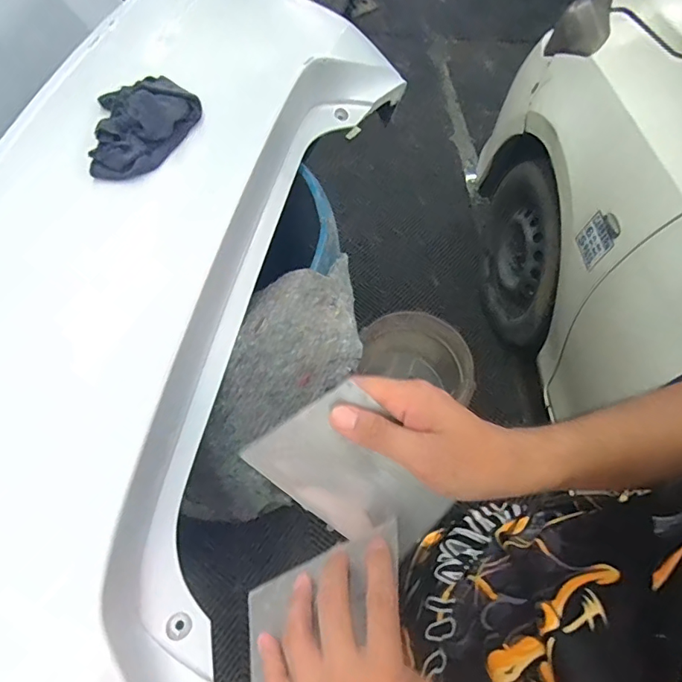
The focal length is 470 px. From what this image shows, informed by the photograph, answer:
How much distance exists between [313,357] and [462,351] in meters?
0.76

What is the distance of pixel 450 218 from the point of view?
1.98 meters

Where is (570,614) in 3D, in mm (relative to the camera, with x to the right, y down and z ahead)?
(150, 179, 310)

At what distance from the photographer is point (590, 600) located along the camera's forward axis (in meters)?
0.31

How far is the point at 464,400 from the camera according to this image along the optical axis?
128.7 cm

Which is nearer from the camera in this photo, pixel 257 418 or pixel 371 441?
pixel 371 441

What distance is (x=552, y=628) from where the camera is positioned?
0.30 meters

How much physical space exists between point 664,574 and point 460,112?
7.540 ft

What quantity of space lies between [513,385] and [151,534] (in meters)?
1.43

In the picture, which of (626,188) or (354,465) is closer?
(354,465)

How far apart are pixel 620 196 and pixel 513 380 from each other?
872 mm

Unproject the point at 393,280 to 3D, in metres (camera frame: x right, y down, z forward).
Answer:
(0.201, -0.233, 1.820)

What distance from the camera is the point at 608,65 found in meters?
1.03

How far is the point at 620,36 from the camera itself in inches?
43.44

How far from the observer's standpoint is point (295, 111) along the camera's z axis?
29.68 inches

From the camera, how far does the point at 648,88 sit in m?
0.93

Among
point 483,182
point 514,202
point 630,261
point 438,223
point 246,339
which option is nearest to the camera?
point 246,339

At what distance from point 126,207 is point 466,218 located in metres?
1.64

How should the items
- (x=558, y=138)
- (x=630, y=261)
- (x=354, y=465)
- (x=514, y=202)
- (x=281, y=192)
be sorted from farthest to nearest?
(x=514, y=202) > (x=558, y=138) > (x=630, y=261) > (x=281, y=192) > (x=354, y=465)

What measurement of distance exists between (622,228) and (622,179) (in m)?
0.10

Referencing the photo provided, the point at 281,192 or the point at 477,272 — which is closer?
the point at 281,192

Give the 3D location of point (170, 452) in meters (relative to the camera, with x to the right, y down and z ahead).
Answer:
(-0.200, 0.131, 0.557)

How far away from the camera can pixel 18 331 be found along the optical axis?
52.0 centimetres
